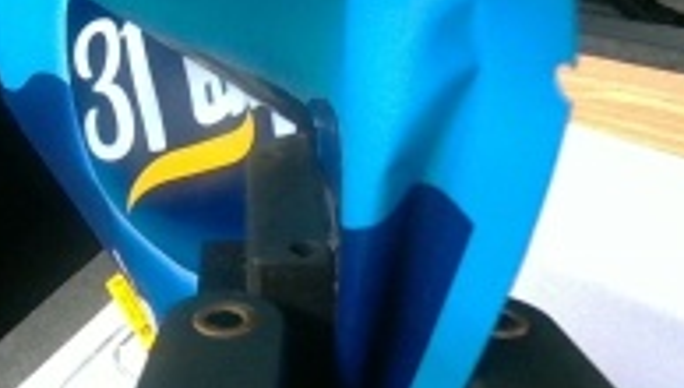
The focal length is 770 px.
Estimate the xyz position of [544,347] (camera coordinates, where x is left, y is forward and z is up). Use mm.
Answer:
(-18, 72, -14)

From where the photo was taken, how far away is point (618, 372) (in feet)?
1.270

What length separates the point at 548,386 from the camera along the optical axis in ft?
0.222

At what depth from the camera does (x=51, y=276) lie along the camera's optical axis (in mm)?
1305

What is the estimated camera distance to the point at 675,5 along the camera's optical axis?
5.073ft

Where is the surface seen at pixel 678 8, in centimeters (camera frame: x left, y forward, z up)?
(-63.2, 153.9, 35.5)

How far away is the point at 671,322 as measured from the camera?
15.50 inches

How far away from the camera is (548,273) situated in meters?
0.441

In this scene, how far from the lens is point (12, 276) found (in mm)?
1251

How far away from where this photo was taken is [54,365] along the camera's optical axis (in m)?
0.531

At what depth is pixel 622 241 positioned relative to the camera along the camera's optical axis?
1.432 ft

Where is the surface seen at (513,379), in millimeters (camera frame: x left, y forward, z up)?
(-14, 68, -16)
